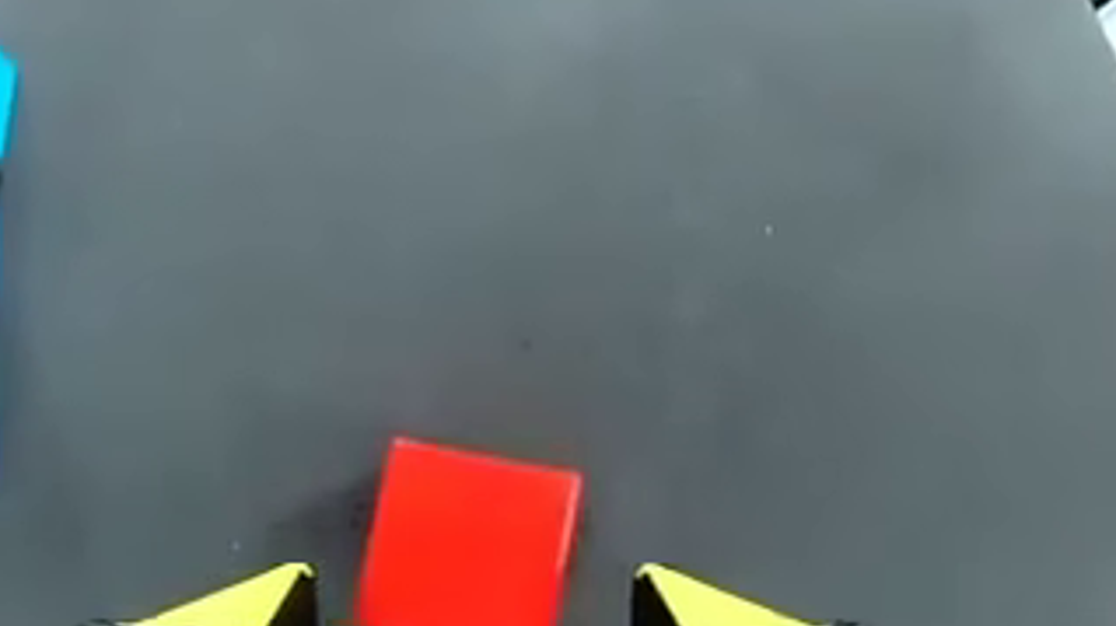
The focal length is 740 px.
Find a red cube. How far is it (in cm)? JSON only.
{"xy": [463, 564], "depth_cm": 10.5}
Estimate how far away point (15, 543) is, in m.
0.138
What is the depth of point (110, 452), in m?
0.143
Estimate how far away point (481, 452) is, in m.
0.139
